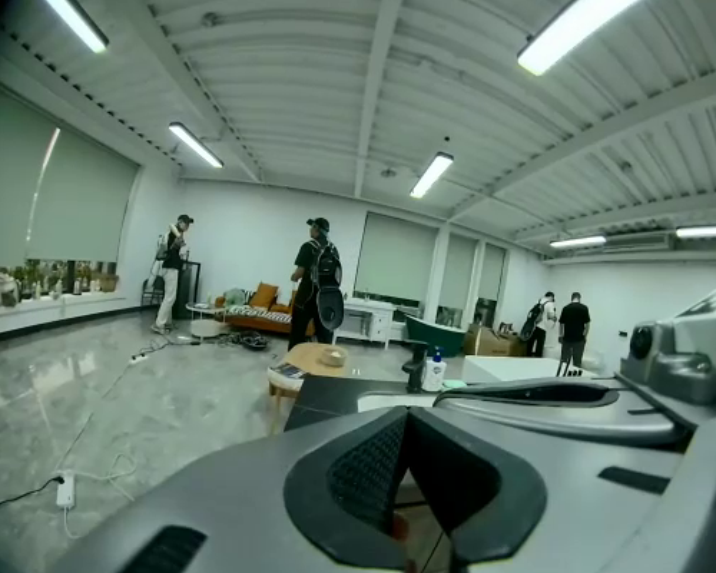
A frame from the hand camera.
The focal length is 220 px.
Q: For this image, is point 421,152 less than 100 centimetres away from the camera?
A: No
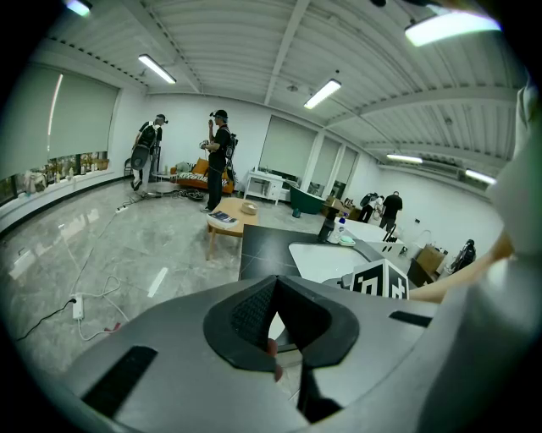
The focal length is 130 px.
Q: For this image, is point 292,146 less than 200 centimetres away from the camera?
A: No
